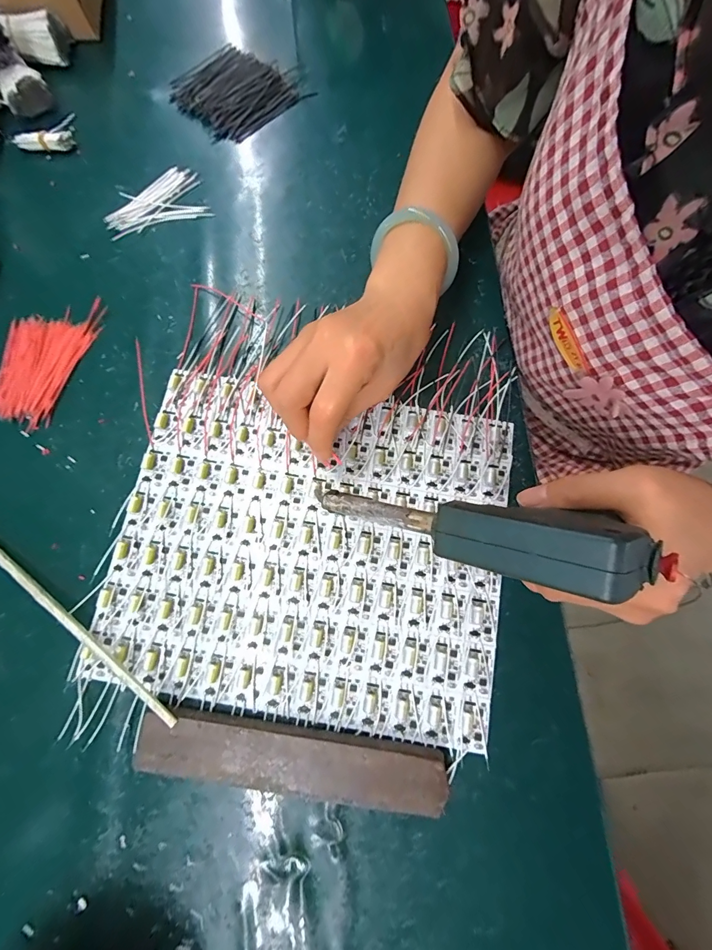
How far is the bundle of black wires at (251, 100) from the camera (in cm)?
38.4
